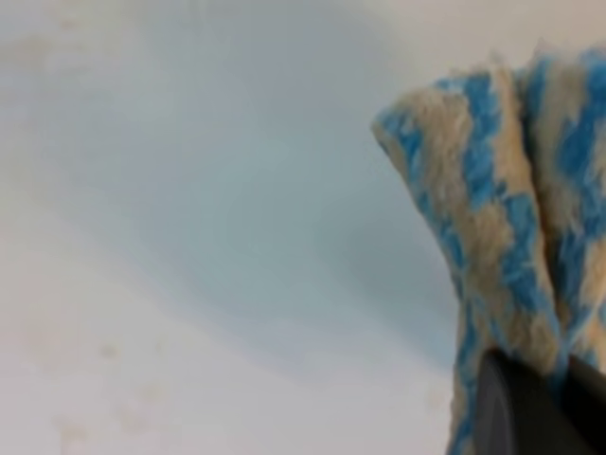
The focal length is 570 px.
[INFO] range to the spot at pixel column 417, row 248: 20.5 cm
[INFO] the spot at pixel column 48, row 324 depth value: 21.6 cm
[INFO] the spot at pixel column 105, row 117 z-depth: 21.9 cm
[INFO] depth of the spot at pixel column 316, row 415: 20.5 cm
